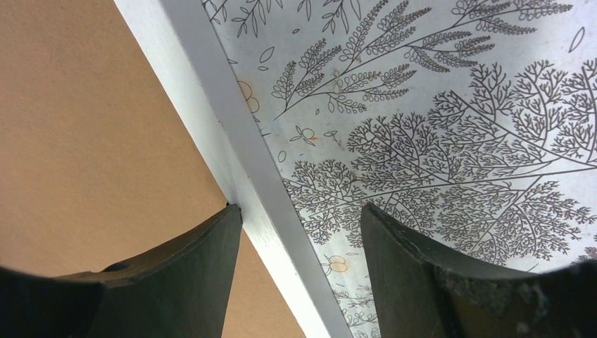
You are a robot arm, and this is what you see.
If I'm looking through this camera, how far away is the spot at <221, 72>? -> 134 millimeters
does the spot at <346, 166> exceed 100 millimeters in distance from the camera
Yes or no? -> yes
Who's closer to the camera, the spot at <493, 56> or the spot at <267, 180>? -> the spot at <493, 56>
Can you estimate how far the spot at <493, 56> is from the spot at <162, 254>? -> 128 millimeters
Find the distance between the spot at <374, 153> and the camera. -> 142 millimeters
What depth would a depth sensor at the camera report for the spot at <467, 51>? -> 110 millimeters
how far away is the spot at <162, 254> from the camera in this shot -> 85 millimeters
